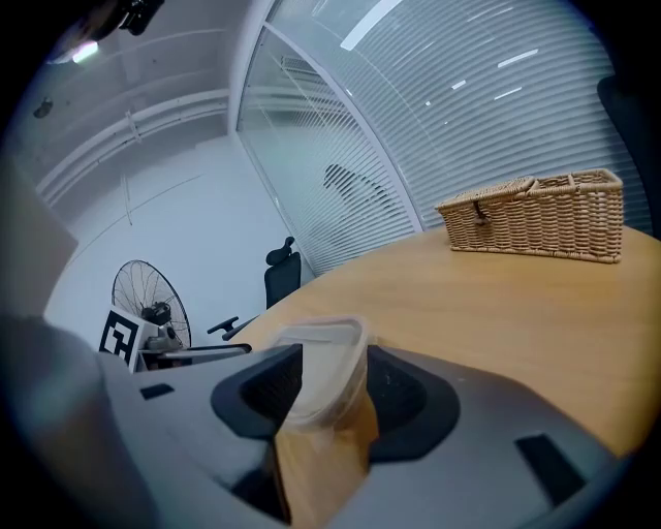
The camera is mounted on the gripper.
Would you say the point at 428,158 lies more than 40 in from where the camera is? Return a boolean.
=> false
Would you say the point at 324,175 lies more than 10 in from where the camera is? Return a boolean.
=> true
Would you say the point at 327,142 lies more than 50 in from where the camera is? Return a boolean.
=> false
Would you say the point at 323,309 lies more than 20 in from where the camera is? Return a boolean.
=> false
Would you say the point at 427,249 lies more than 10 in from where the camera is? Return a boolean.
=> true
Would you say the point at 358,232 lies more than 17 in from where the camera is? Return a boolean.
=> true
